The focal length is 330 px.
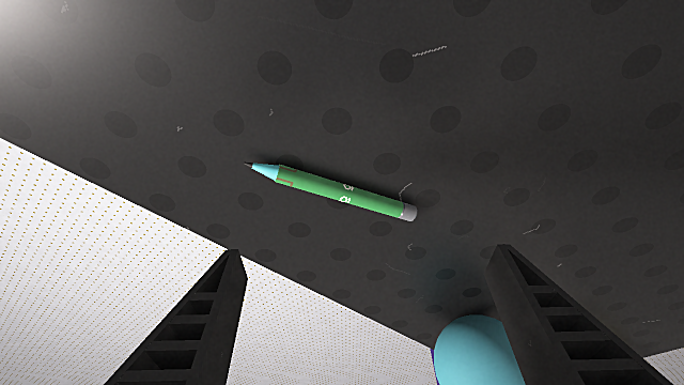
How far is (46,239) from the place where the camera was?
1.449 m

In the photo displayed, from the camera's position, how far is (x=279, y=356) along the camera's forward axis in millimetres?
2332

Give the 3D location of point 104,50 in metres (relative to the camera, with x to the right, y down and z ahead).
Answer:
(-0.089, -0.053, 0.122)

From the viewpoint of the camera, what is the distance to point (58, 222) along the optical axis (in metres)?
1.380

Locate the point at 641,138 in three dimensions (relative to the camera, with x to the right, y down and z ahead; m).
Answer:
(0.137, -0.025, 0.150)

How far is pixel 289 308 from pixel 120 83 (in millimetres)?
1896

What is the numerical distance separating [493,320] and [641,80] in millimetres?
175

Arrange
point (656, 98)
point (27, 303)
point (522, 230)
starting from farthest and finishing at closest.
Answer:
point (27, 303) > point (522, 230) > point (656, 98)

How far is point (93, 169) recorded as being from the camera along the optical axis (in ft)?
0.523

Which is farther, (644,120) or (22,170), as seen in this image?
(22,170)

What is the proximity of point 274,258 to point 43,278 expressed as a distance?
2.099m

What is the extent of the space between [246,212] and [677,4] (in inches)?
7.74

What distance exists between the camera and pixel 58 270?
5.271 feet

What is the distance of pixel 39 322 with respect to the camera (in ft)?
6.444

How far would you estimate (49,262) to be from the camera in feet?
5.135

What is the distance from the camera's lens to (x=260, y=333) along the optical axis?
2.082 metres

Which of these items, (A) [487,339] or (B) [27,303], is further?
(B) [27,303]
